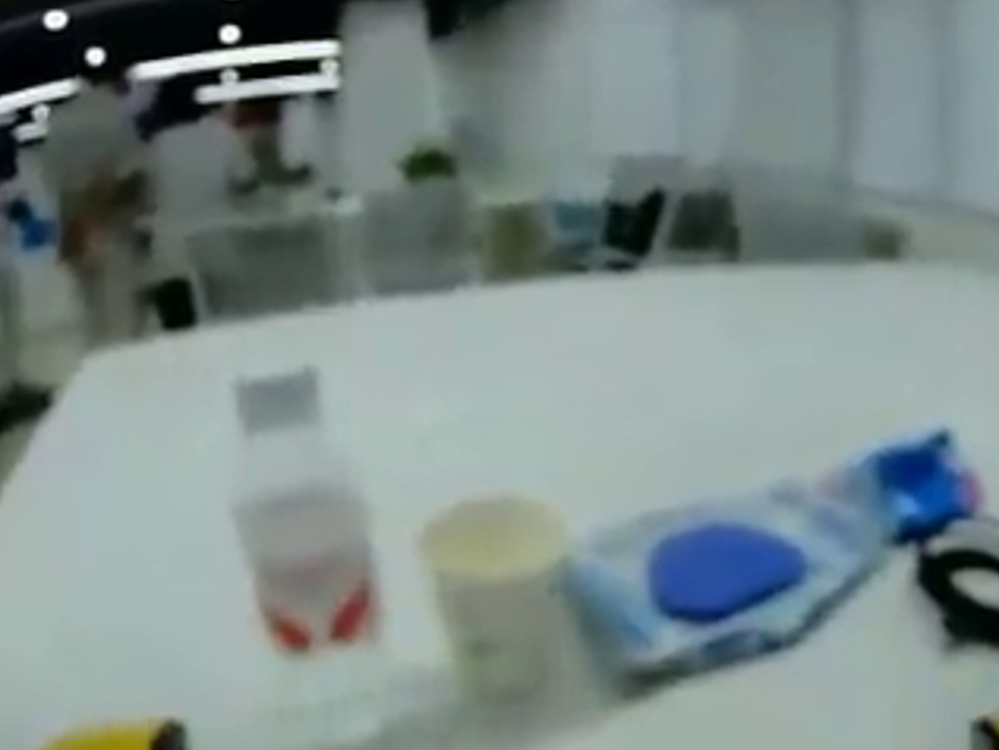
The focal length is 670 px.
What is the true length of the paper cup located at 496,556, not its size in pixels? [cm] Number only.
10.3

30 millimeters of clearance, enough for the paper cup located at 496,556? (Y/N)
N

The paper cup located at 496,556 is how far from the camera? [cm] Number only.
29.9

